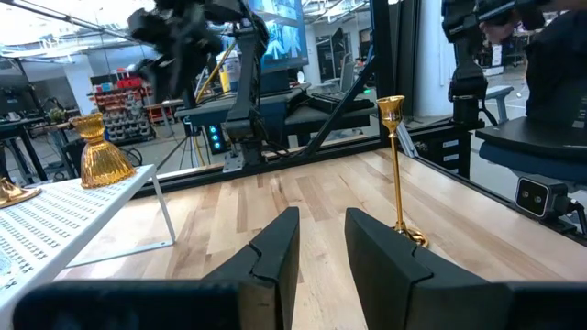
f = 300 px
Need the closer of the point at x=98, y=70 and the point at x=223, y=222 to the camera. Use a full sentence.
In the depth comparison of the point at x=98, y=70 and the point at x=223, y=222, the closer one is the point at x=223, y=222.
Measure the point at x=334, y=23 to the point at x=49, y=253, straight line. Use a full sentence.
A string stretched from the point at x=334, y=23 to the point at x=49, y=253 would measure 3891 mm.
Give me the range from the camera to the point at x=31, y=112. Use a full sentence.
The camera sees the point at x=31, y=112 at a depth of 3378 mm.
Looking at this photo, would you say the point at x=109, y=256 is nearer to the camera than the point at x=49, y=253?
nope
